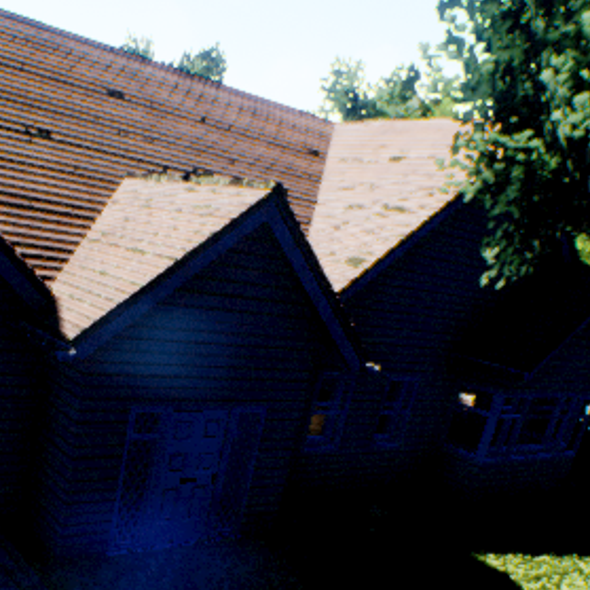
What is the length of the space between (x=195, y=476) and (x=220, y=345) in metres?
2.06

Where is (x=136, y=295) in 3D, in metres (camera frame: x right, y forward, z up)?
(-1.89, 7.98, -0.02)

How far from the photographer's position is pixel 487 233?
51.4ft

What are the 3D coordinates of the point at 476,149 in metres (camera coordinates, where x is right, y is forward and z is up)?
(2.40, 10.91, 1.88)

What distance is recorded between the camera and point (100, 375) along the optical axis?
8.49 m

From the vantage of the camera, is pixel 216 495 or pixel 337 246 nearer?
pixel 216 495

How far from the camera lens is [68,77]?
12.8 m

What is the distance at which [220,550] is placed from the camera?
1000 centimetres

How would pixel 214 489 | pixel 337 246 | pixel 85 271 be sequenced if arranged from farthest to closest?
pixel 337 246 > pixel 214 489 > pixel 85 271

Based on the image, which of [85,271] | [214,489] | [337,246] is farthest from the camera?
[337,246]

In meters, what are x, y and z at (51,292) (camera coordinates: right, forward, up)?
(-3.16, 8.55, 0.03)

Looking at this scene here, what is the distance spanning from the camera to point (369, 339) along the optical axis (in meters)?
13.8

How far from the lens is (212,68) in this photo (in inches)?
2923

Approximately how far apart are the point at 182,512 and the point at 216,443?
1210mm

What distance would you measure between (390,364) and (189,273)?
689cm

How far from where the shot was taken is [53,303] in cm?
846

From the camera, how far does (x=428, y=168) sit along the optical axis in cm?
1516

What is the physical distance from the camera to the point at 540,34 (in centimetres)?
649

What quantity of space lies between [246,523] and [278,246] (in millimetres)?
4585

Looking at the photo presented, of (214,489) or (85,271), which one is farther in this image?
(214,489)

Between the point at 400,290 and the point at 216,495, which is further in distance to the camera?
the point at 400,290

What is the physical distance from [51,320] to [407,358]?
8.55 metres

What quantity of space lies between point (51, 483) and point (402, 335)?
8088mm
